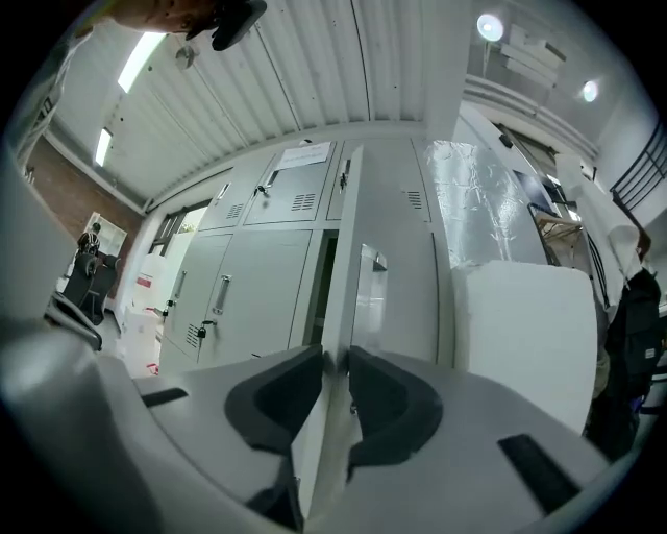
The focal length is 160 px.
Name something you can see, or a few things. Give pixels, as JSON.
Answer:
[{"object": "locker door", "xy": [391, 304]}]

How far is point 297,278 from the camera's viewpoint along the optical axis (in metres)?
0.355

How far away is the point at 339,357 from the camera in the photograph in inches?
4.26

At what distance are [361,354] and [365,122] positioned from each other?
187.8 cm

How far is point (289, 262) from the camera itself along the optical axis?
37.7 cm

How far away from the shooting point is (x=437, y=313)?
263 millimetres

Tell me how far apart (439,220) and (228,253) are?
23.62 inches

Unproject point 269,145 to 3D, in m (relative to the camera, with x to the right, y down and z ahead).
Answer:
(-0.724, -1.352, 1.400)

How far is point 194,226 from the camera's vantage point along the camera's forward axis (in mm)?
2038

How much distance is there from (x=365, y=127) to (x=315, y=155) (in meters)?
1.137

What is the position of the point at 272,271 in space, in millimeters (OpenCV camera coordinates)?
(-156, 8, 377)

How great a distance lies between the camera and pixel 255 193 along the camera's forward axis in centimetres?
52.4

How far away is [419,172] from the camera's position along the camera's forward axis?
398 millimetres

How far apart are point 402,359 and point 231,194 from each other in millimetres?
786

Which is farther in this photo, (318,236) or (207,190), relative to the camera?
(207,190)

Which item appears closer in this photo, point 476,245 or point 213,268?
point 476,245

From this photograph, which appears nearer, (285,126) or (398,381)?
(398,381)

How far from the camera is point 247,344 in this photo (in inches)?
12.62
